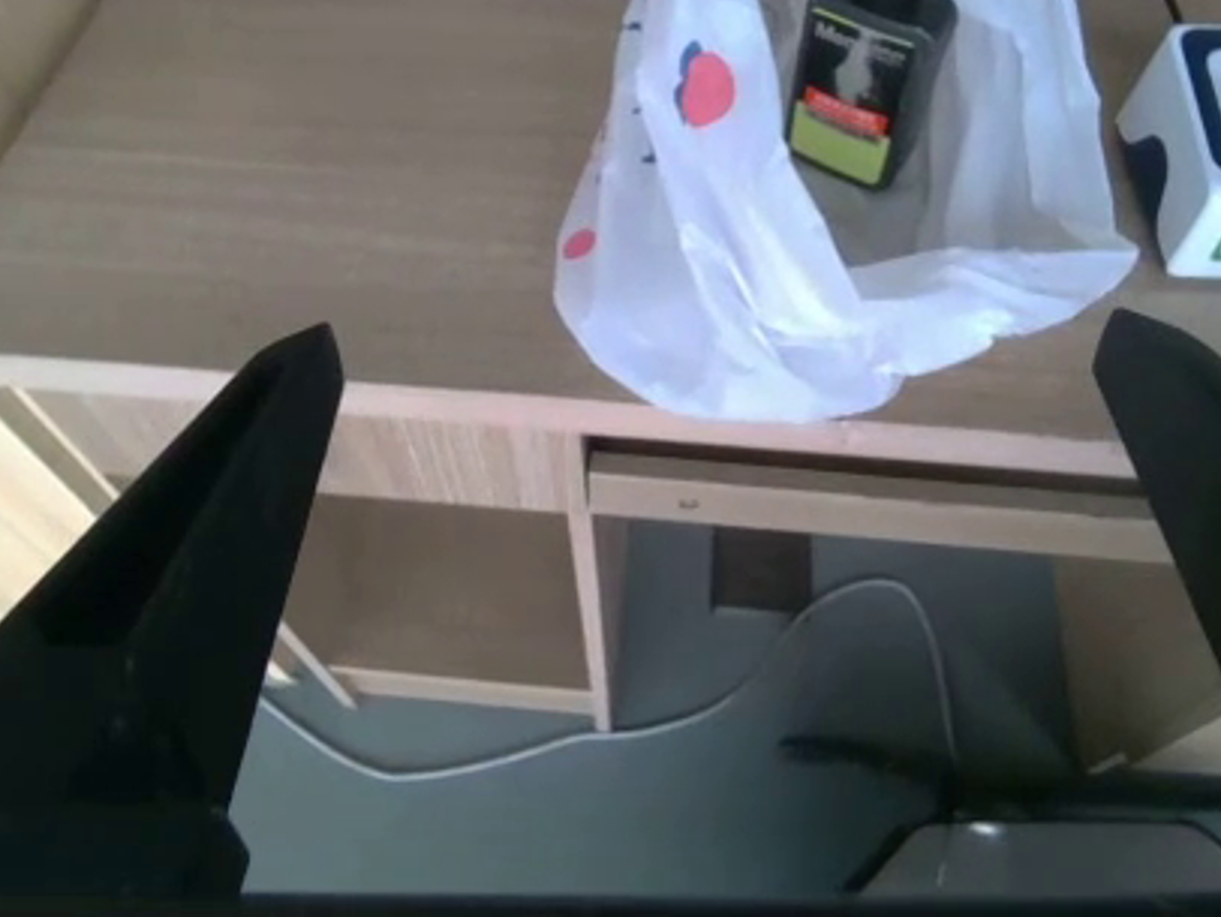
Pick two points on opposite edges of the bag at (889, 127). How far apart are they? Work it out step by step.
Actual size ≈ 23.2 cm
Opposite edges: (605, 127), (1096, 127)
Size in pixels = 1096 - 605 = 491 px
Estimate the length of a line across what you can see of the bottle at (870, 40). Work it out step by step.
Actual size ≈ 6.2 cm
Opposite edges: (805, 24), (939, 59)
Size in pixels = √((939 - 805)² + (59 - 24)²) = 138 px
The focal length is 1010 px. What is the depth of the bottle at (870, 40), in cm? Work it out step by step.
Distance from the camera = focal length · actual size / size in pixels = 1010 · 6.2 / 138 = 45.4 cm
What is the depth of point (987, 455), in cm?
44.8
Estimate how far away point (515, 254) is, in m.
0.489
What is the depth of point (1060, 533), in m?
0.547
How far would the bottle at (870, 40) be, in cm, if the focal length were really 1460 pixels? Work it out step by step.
Distance from the camera = focal length · actual size / size in pixels = 1460 · 6.2 / 138 = 65.6 cm
